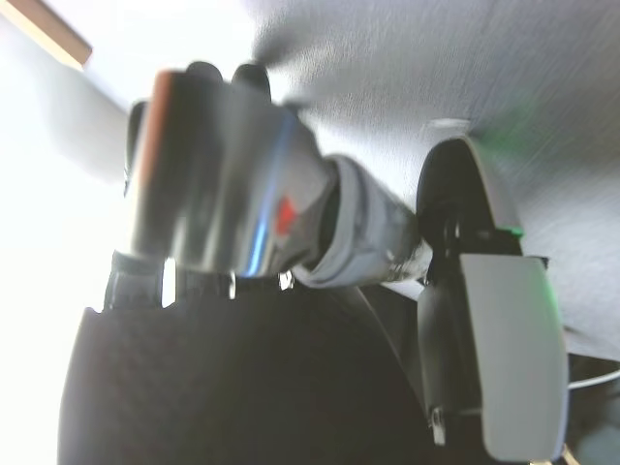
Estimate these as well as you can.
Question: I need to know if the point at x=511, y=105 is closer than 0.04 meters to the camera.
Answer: Nope

